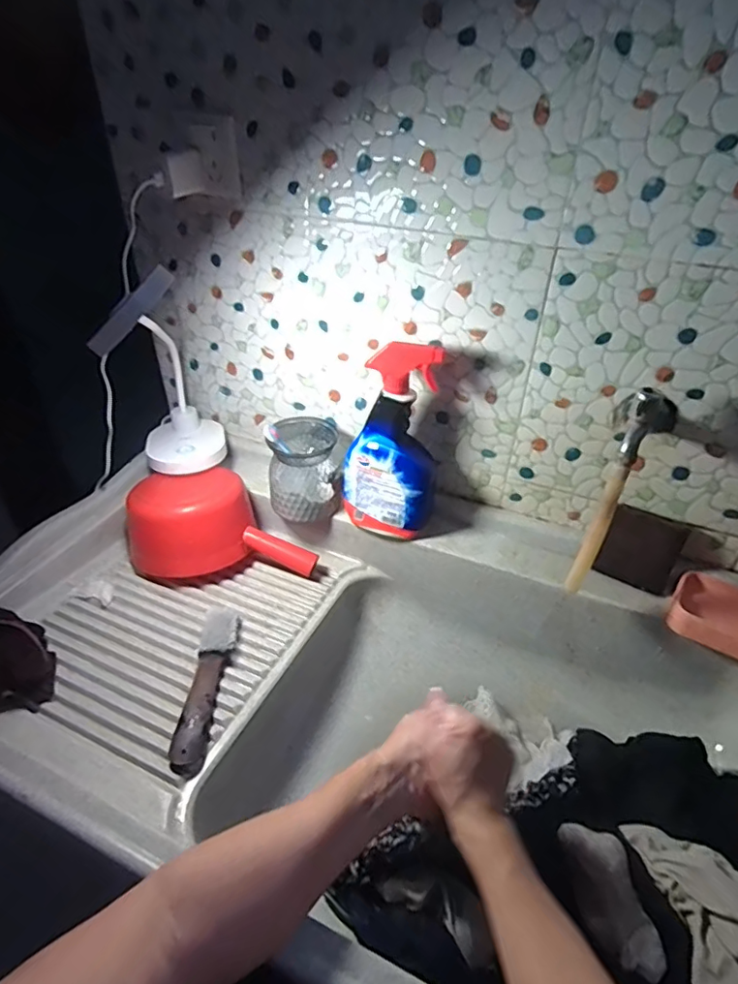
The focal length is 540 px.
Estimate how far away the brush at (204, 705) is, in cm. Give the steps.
Edge pixels: (226, 609), (180, 776)
Actual size across the view ≈ 19.9 cm
Apparent size = sqrt((226 - 180)^2 + (776 - 609)^2) = 173 px
Depth = focal length * actual size / apparent size = 540 * 19.9 / 173 = 62.1 cm
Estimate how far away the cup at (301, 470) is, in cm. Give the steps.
Edge pixels: (301, 416), (301, 524)
Actual size across the view ≈ 15.9 cm
Apparent size = 524 - 416 = 108 px
Depth = focal length * actual size / apparent size = 540 * 15.9 / 108 = 79.5 cm
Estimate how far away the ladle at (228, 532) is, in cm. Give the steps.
Edge pixels: (130, 560), (317, 555)
Actual size across the view ≈ 27.2 cm
Apparent size = sqrt((317 - 130)^2 + (560 - 555)^2) = 187 px
Depth = focal length * actual size / apparent size = 540 * 27.2 / 187 = 78.5 cm
